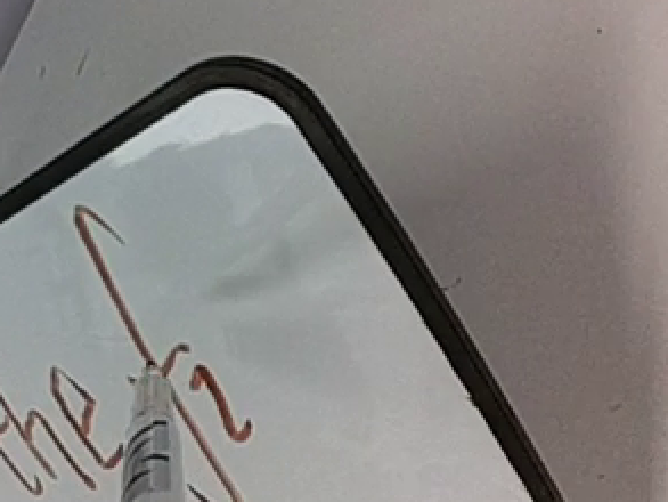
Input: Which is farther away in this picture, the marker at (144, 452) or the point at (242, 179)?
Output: The point at (242, 179) is deeper.
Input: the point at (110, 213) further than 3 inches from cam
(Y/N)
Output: Y.
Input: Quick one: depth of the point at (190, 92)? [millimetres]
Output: Estimated at 155 millimetres.
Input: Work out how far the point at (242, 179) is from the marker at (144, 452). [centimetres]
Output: They're about 6.4 centimetres apart.
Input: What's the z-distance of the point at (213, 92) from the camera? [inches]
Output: Its depth is about 6.1 inches.
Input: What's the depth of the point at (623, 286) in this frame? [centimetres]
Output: 28.3 centimetres or so.
